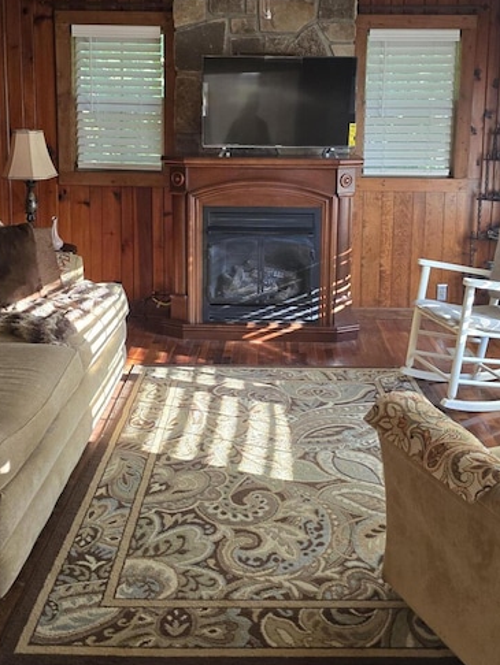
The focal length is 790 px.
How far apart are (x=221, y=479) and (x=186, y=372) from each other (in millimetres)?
1432

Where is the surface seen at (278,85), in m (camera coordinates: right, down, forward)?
(0.20, -1.68, 5.24)

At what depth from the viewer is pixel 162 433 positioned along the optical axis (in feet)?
12.6

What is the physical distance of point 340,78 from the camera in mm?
5202

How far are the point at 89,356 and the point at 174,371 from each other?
1.12m

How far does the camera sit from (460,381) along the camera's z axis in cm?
428

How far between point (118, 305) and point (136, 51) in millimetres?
2214

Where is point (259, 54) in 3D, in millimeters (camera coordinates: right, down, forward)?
(65, -1922, 5284)

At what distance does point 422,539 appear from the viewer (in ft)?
7.51

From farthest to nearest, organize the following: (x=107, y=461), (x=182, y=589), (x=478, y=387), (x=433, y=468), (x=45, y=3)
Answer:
1. (x=45, y=3)
2. (x=478, y=387)
3. (x=107, y=461)
4. (x=182, y=589)
5. (x=433, y=468)

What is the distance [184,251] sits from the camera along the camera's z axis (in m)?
5.36

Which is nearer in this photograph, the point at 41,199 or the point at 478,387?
the point at 478,387

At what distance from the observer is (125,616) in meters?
2.53

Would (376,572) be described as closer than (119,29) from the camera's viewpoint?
Yes

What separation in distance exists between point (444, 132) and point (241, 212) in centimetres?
163

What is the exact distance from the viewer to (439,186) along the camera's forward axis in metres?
5.64

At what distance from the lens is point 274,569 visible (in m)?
2.77

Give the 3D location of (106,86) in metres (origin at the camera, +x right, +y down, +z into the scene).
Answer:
(-1.05, -1.78, 5.60)

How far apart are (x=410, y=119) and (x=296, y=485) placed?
3252mm

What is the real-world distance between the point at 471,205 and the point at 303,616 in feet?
12.8

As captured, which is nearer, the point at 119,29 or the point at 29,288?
the point at 29,288

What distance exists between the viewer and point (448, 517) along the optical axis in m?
2.14

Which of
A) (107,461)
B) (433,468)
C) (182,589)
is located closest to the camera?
(433,468)
